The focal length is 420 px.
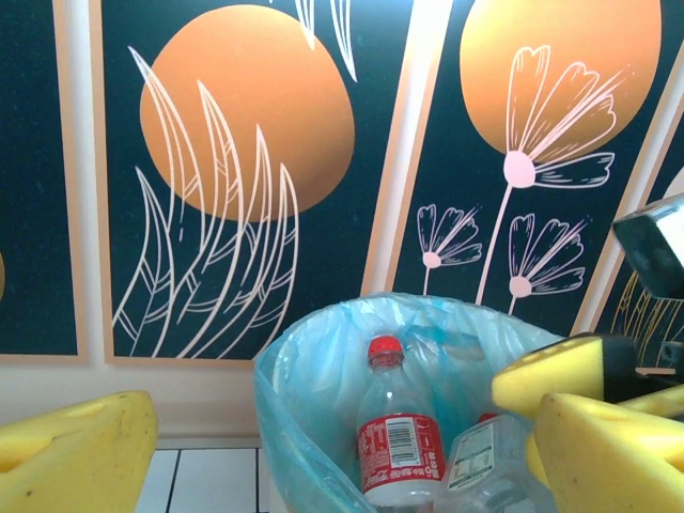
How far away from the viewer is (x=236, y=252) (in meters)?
0.515

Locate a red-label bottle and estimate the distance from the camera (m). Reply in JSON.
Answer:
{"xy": [392, 429], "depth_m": 0.302}

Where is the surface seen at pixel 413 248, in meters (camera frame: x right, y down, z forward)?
(0.096, -0.014, 0.555)

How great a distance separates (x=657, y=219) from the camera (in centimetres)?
17.9

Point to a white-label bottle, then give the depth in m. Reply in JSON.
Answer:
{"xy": [478, 461], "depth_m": 0.276}

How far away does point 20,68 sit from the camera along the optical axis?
16.06 inches

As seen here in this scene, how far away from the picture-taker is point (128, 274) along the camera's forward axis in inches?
19.69

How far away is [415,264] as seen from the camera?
56.4cm

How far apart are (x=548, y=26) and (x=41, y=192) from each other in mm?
597

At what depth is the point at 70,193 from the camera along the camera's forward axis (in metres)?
0.457

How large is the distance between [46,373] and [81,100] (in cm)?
33.8

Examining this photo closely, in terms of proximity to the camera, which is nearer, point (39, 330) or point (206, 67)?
point (206, 67)

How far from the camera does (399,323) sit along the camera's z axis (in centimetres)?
38.2

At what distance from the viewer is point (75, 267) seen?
19.15 inches

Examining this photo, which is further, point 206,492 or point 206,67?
point 206,492

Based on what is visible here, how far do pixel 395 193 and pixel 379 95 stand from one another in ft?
0.383

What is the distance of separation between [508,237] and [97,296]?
0.530m

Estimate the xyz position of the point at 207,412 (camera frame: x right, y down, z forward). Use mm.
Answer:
(-185, 215, 591)
